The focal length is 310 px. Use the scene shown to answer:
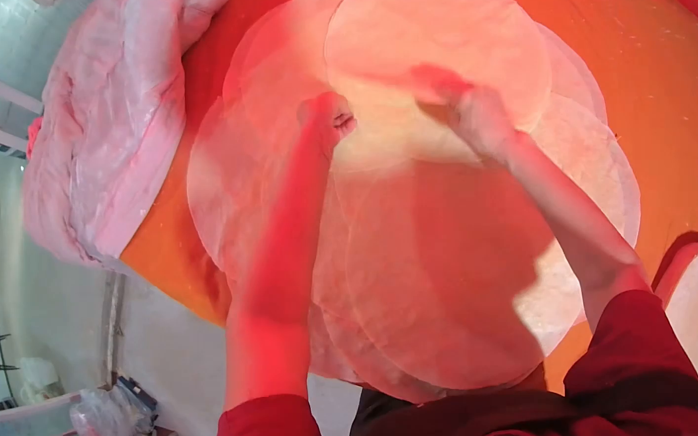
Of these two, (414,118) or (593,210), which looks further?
(414,118)

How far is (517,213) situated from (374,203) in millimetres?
205

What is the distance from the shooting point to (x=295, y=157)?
0.986 feet

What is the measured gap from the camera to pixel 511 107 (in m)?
0.391

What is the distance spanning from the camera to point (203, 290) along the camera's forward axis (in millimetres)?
430

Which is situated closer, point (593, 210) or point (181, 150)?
point (593, 210)

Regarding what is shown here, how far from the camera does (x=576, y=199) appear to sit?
255mm

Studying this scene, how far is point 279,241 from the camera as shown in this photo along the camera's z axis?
0.894 ft

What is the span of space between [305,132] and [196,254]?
27.8cm

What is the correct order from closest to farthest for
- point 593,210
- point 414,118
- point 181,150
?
point 593,210 → point 414,118 → point 181,150

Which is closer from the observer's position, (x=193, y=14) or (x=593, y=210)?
(x=593, y=210)

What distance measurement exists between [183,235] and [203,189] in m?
0.083

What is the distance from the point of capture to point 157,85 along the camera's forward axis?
0.394m

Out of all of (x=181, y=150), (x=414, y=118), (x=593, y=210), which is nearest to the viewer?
(x=593, y=210)

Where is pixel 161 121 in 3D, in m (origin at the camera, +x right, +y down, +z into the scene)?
(-0.316, -0.153, 0.419)

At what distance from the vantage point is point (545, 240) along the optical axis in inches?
14.63

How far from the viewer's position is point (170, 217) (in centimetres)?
45.0

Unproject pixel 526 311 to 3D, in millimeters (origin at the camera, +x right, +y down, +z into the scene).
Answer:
(252, 141, 369)

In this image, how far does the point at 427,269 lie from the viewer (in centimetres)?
39.5

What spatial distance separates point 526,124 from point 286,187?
356 millimetres

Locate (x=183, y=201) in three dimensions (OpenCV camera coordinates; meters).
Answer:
(-0.274, -0.022, 0.451)

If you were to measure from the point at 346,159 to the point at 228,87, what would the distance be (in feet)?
0.825

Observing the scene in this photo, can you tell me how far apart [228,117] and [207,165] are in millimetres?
86
